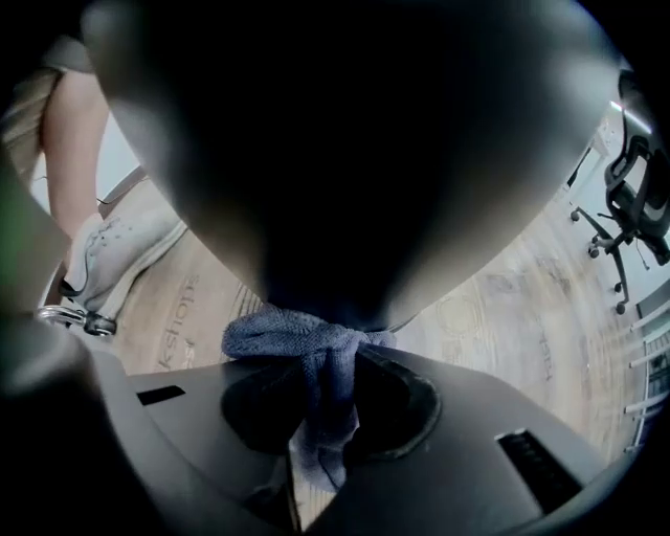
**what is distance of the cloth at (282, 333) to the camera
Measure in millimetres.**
84

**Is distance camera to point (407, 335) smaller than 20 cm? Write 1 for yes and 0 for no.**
1

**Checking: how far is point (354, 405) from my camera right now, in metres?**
0.088

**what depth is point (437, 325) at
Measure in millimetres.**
140

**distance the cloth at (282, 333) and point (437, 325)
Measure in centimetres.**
14.9

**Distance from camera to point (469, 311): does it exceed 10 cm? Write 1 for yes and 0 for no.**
1

